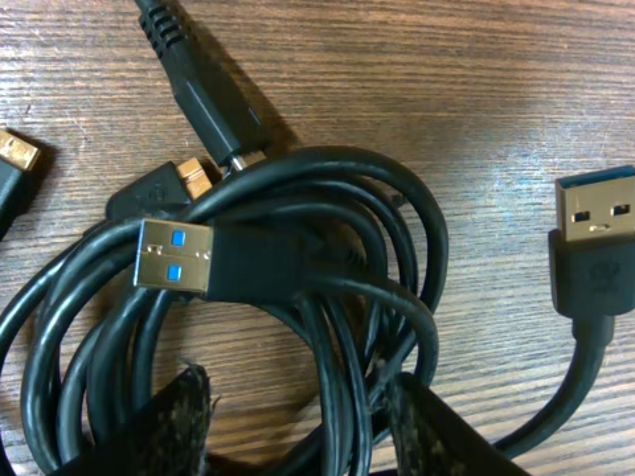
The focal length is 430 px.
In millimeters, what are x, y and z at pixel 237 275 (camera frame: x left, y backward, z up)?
(15, -81, -7)

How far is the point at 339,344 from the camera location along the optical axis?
4.60 inches

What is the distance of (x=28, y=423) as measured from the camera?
0.325 ft

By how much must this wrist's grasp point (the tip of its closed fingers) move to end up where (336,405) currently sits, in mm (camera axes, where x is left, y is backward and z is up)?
(-8, -17, -10)

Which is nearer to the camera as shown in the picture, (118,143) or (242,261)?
(242,261)

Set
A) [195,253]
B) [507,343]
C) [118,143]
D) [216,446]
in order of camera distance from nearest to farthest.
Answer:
[195,253]
[118,143]
[216,446]
[507,343]

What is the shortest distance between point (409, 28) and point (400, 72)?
1.2cm

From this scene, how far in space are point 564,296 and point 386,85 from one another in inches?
2.93

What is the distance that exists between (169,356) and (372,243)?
0.07 metres

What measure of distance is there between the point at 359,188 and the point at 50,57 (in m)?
0.08

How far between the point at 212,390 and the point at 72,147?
81mm

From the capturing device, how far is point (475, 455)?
0.06 meters

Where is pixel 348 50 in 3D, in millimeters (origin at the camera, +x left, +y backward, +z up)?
(-9, -121, 53)

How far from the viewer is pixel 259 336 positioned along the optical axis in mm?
133

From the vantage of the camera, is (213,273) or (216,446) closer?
(213,273)

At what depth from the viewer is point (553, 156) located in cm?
14.8

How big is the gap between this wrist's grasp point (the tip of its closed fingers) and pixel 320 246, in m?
0.03

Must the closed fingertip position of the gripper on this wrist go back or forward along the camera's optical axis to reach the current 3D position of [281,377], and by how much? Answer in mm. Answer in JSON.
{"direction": "forward", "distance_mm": 43}

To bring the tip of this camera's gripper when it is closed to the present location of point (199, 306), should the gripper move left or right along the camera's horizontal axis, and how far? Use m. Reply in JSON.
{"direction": "left", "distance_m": 0.031}

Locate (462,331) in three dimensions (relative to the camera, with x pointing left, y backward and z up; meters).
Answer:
(-0.052, -0.154, -0.033)

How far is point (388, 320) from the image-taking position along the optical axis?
12.4 cm

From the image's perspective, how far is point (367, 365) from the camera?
0.12 meters

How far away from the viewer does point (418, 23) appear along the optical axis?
12.4 cm

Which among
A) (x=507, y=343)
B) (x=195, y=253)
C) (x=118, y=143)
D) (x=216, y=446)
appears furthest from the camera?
(x=507, y=343)

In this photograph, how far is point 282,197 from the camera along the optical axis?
0.315 ft

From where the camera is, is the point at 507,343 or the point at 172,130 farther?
the point at 507,343

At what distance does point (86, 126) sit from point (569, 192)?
0.11 meters
